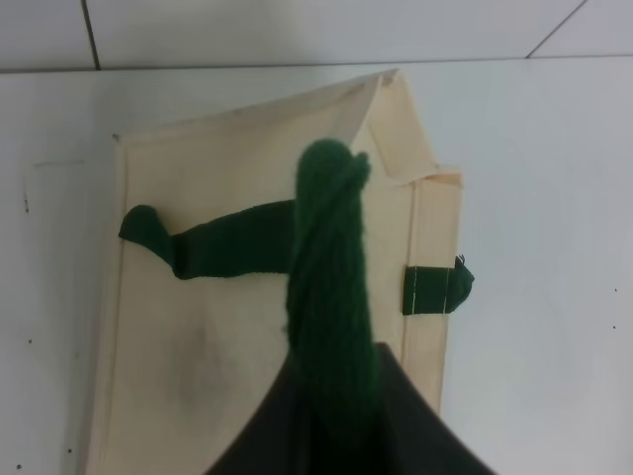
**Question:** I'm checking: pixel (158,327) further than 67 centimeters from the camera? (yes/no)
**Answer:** no

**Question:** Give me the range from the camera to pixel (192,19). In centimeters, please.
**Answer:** 44.2 centimeters

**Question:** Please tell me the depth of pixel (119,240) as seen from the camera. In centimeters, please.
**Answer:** 45.7 centimeters

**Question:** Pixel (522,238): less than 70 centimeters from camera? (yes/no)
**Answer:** yes

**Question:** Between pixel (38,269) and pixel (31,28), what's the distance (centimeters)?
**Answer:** 17.3 centimeters

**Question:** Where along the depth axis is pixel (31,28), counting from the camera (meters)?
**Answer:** 0.425 meters

